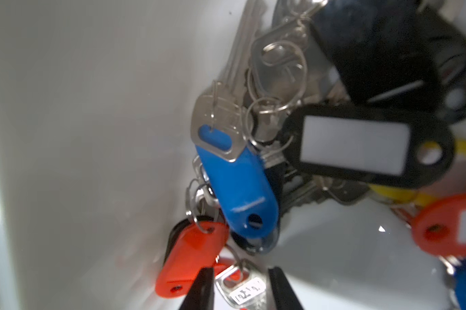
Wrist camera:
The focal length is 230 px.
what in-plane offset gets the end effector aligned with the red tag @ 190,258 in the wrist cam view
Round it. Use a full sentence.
The horizontal and vertical correction to target the red tag @ 190,258 is 0.02 meters left and 0.00 meters up.
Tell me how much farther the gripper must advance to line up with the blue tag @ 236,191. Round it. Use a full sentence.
The approach depth from the fingertips to the blue tag @ 236,191 is about 0.01 meters.
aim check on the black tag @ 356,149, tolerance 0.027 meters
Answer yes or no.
No.
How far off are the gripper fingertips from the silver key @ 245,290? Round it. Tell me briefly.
Distance from the fingertips to the silver key @ 245,290: 0.02 meters.
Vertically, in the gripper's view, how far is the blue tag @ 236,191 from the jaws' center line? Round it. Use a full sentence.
According to the wrist camera, the blue tag @ 236,191 sits relative to the claw's center line at 0.04 meters up.
